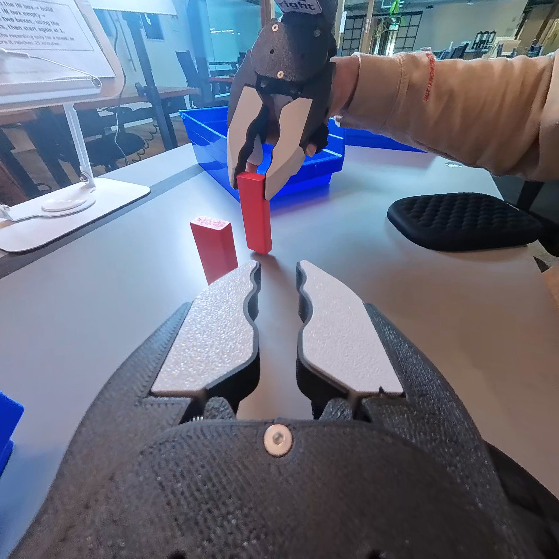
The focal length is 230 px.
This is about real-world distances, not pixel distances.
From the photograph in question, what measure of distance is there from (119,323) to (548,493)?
31.1 centimetres

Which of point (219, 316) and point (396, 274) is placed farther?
point (396, 274)

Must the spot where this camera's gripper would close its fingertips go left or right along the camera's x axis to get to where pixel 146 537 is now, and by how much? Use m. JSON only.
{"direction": "left", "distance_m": 0.021}

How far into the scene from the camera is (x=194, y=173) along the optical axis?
51.3cm

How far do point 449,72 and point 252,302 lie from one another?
344 millimetres

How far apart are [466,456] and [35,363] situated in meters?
0.280

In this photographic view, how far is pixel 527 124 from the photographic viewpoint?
0.872ft

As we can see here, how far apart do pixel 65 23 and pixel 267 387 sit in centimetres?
52.6

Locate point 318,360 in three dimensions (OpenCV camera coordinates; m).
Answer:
(0.012, 0.025, 0.072)

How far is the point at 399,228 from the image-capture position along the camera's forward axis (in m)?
0.330

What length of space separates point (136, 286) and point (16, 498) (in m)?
0.171

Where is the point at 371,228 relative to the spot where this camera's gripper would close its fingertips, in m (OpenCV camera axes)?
(0.134, -0.065, 0.194)

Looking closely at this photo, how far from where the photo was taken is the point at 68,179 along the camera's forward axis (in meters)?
1.592

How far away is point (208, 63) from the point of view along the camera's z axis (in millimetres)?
4899

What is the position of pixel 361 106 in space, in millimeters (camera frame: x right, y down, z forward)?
(97, -202, 275)

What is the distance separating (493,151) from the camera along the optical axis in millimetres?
289

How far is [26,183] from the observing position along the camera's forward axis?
1.416 m

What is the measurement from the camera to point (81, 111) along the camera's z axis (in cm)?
153.0

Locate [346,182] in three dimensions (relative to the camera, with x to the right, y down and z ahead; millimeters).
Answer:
(133, -193, 467)

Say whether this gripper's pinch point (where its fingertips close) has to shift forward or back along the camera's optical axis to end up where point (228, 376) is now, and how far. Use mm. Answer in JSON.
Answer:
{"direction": "back", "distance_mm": 78}

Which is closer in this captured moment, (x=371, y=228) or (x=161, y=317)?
(x=161, y=317)

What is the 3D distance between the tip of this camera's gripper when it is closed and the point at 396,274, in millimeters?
182

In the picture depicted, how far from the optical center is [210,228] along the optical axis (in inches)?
6.80

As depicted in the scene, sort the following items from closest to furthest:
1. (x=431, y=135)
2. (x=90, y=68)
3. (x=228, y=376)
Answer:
(x=228, y=376)
(x=431, y=135)
(x=90, y=68)

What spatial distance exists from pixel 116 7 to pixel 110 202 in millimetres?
459

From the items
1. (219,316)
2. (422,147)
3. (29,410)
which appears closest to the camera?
(219,316)

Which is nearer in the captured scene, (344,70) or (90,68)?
(344,70)
